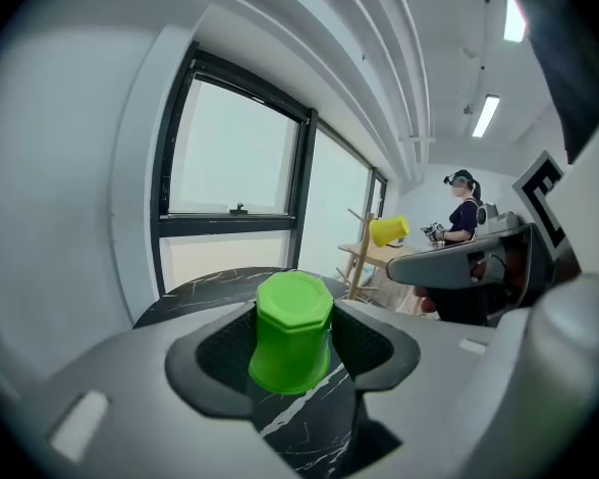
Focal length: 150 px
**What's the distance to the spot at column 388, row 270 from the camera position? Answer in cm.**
Depth: 14.8 centimetres.

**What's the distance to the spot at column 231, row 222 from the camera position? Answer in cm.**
Depth: 80.6 centimetres.

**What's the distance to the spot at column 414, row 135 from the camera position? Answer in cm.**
Depth: 131.2 centimetres.

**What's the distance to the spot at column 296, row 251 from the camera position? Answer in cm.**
Depth: 122.3 centimetres.

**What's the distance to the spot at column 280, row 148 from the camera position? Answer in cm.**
Depth: 97.4 centimetres.

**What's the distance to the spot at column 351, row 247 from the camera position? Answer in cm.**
Depth: 127.9 centimetres.

